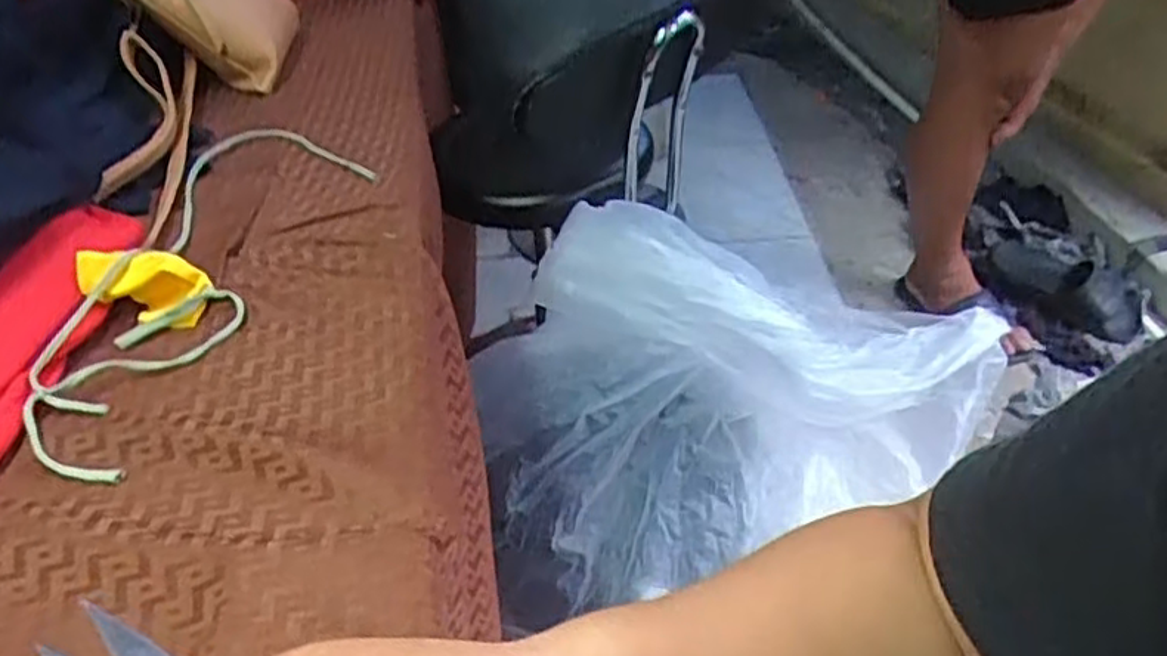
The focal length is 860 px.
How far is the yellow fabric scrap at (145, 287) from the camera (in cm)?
60.9
